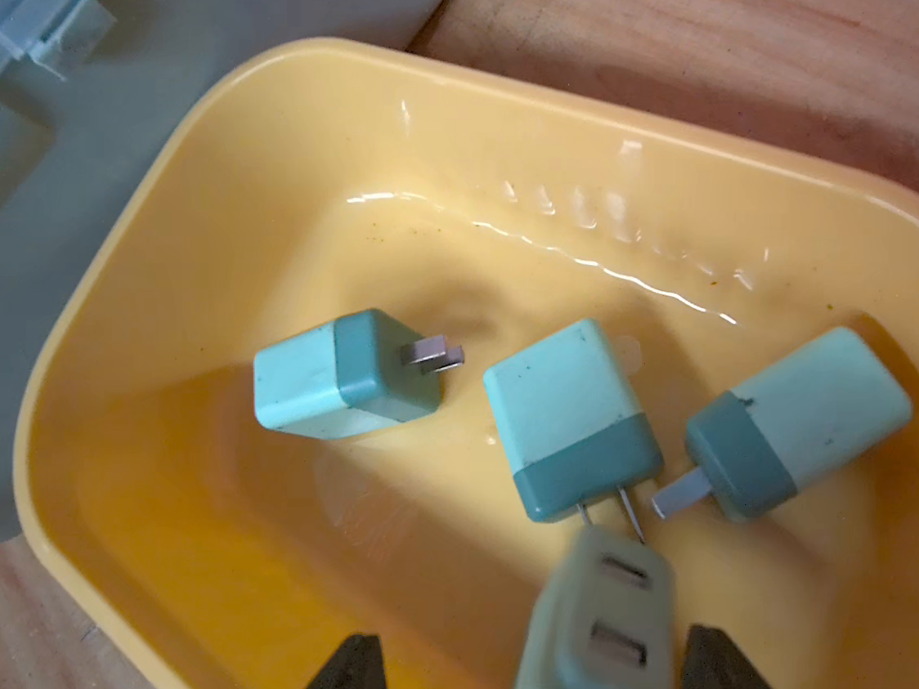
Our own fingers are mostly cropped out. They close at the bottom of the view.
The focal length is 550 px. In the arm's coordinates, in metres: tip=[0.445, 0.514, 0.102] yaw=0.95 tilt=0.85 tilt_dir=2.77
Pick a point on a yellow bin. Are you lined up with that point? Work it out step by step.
Yellow bin: at (104, 346)
Going straight down, the gripper lands at: (563, 645)
Error right in the picture ≈ -0.151 m
Error up in the picture ≈ 0.077 m
Picture right, in the arm's axes = (cos(yaw), sin(yaw)) = (cos(0.95), sin(0.95)) = (0.582, 0.813)
Picture up, in the arm's axes = (-sin(yaw), cos(yaw)) = (-0.813, 0.582)
Move = error right × picture right + error up × picture up = -0.151 × (0.582, 0.813) + 0.077 × (-0.813, 0.582) = (-0.150, -0.078) m
New position = tip + move = (0.445, 0.514) + (-0.150, -0.078) = (0.295, 0.436) m
Length of the move = √((-0.150)² + (-0.078)²) = 0.169 m
Lined up (within 0.02 m)? 0.169 ≥ 0.02, so no
